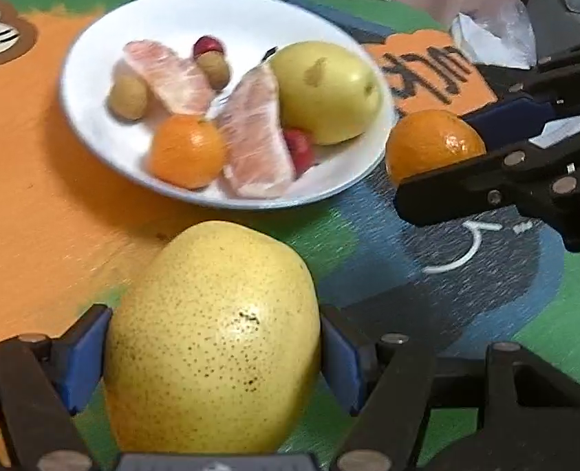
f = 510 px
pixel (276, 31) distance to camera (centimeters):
36
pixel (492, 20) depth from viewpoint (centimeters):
181
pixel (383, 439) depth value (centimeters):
7
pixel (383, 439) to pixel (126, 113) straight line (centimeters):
27
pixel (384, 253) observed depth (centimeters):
30
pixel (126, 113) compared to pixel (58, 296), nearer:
pixel (58, 296)
